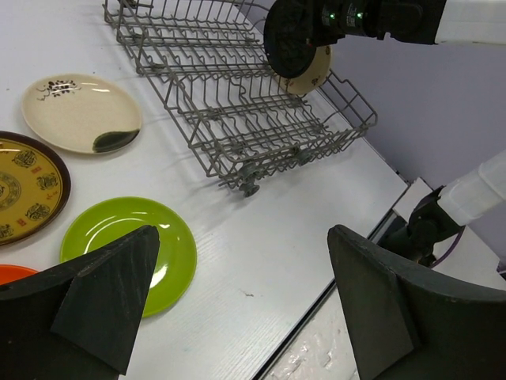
Across the image, toward the green plate at (x=175, y=247), which way does the brown-and-gold plate at (x=24, y=186) need to go? Left or right?
Right.
Answer up or down. In the frame, which way is the green plate at (x=175, y=247) from the brown-and-gold plate at (x=24, y=186)?
Down.
